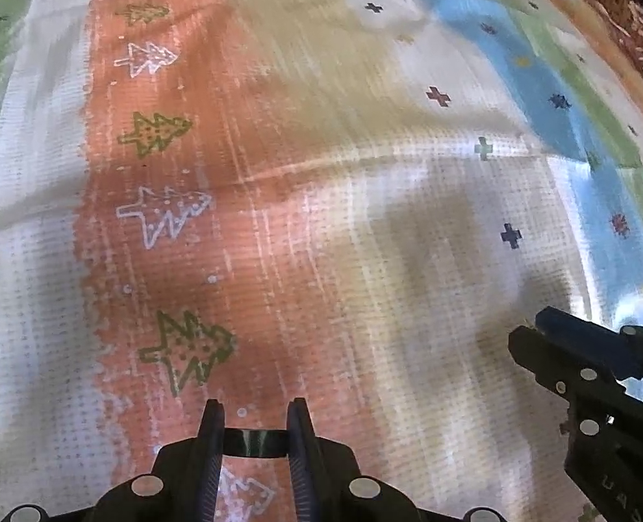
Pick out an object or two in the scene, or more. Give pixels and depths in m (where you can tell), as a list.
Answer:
- striped bedspread (312, 180): 0.197 m
- thin dark band (256, 444)

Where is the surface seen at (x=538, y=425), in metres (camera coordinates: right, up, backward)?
(0.123, -0.083, -0.182)

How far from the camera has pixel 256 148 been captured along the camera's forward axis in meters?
0.206

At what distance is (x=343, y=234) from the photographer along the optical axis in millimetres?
203

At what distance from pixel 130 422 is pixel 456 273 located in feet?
0.576

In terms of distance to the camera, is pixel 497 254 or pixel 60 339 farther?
pixel 497 254

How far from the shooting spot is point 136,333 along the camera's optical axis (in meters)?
0.157

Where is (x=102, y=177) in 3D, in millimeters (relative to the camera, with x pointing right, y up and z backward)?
(-112, 47, -184)

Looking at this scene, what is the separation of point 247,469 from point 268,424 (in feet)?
0.070

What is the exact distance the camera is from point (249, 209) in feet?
0.601

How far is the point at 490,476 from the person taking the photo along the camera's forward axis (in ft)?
0.550

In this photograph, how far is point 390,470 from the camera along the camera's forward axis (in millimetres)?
160

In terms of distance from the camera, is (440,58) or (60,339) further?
(440,58)

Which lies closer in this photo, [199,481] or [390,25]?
[199,481]

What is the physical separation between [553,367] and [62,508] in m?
0.206

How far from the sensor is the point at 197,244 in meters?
0.175

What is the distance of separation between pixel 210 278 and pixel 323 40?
19.9 cm

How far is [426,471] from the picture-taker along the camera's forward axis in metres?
0.163
